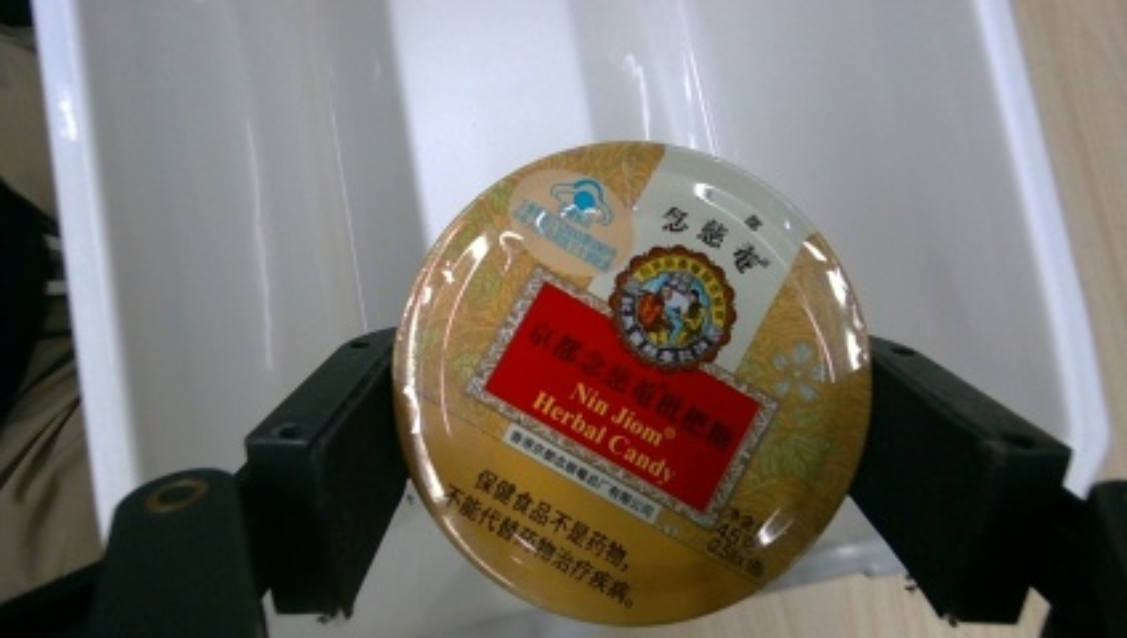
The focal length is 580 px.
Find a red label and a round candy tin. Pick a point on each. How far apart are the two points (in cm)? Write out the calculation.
Red label: at (663, 418), depth ≈ 8.0 cm
Round candy tin: at (631, 349), depth ≈ 8.0 cm
Gap across the image ≈ 1.1 cm
Depth gap = 8.0 − 8.0 = 0.0 cm
Straight-line distance = √(gap across the image² + depth gap²) = √(1.1² + 0.0²) = 1.1 cm
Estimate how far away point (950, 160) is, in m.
0.25
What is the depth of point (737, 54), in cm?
24.9
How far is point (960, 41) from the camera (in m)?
0.26
